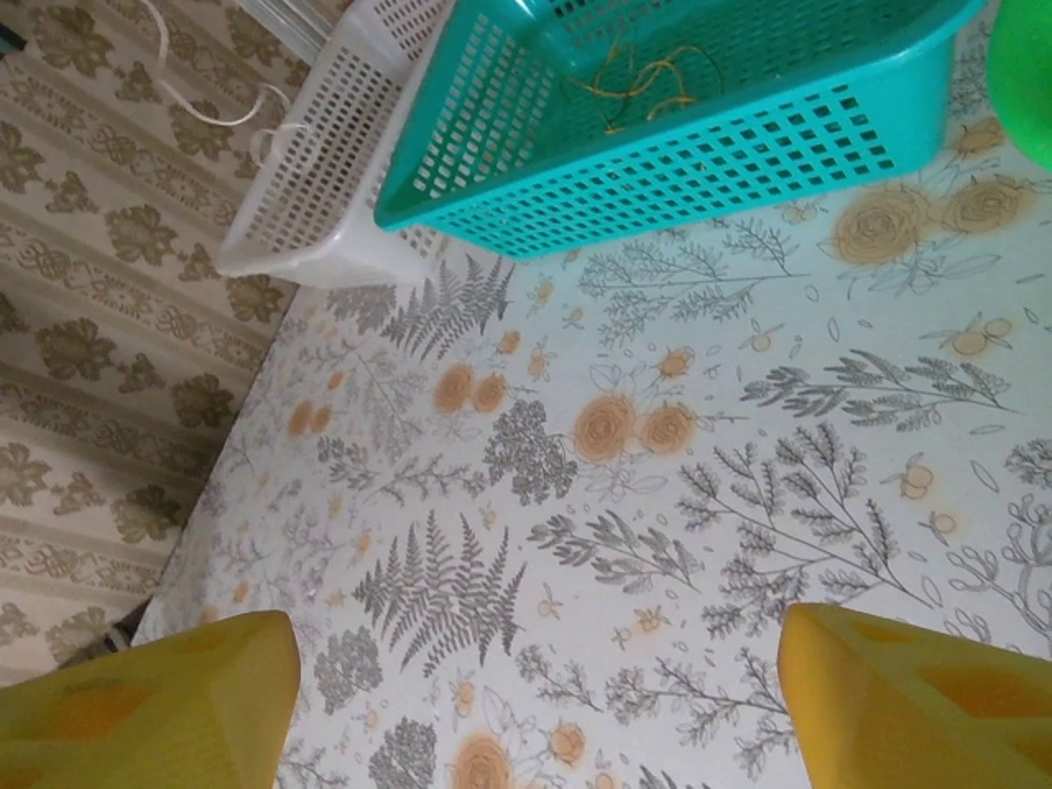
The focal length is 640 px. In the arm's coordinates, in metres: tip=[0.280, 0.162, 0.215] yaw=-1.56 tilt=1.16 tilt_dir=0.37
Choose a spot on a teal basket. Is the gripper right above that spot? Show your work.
Teal basket: at (852, 58)
Spot straight below the gripper: (898, 740)
Gap right in the image ≈ 0.075 m, ignoring height (the point only appears left of the landing spot because of the viewpoint)
Gap up in the image ≈ 0.198 m
Image right, in the arm's axes = (cos(yaw), sin(yaw)) = (cos(-1.56), sin(-1.56)) = (0.011, -1.000)
Image up, in the arm's axes = (-sin(yaw), cos(yaw)) = (1.000, 0.011)
Move = gap right · image right + gap up · image up = 0.075 · (0.011, -1.000) + 0.198 · (1.000, 0.011) = (0.199, -0.073) m
New position = tip + move = (0.280, 0.162) + (0.199, -0.073) = (0.479, 0.089) m
Distance to move = √(0.199² + (-0.073)²) = 0.212 m
Lined up (within 0.02 m)? 0.212 ≥ 0.02, so no
